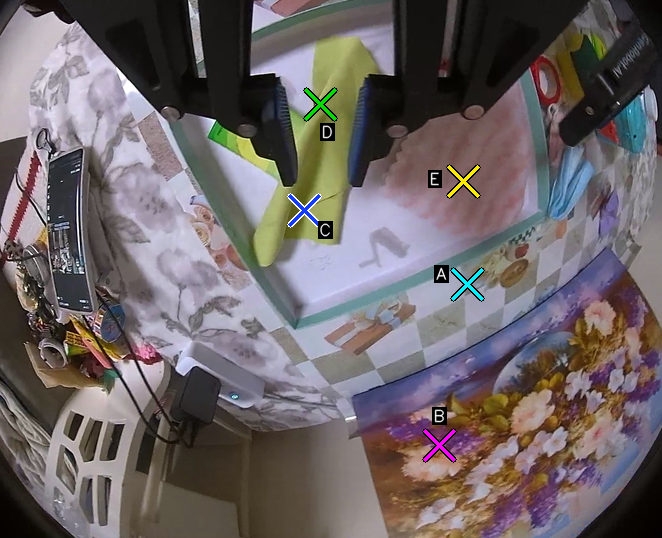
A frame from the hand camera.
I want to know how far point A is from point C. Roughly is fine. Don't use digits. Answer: two hundred two millimetres
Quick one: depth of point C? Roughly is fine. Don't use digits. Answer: one hundred ninety-six millimetres
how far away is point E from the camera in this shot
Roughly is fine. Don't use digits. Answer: one hundred seventy-nine millimetres
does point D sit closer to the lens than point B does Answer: yes
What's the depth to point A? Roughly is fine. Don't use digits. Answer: two hundred sixty-five millimetres
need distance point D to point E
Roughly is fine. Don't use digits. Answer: one hundred twenty-six millimetres
